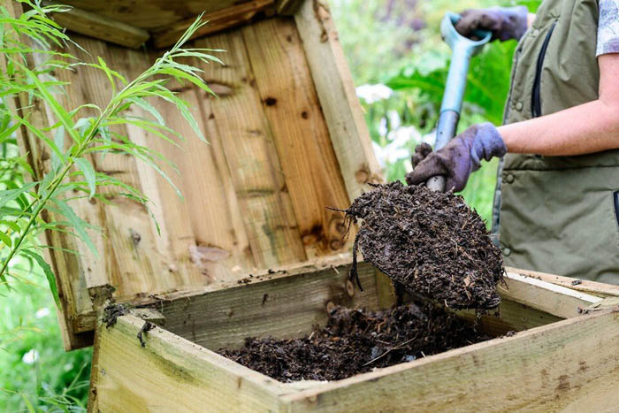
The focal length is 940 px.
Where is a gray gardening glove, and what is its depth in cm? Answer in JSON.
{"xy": [457, 156], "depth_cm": 154.6}
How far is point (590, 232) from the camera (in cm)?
157.5
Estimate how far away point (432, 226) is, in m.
1.362
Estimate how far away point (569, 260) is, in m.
1.601
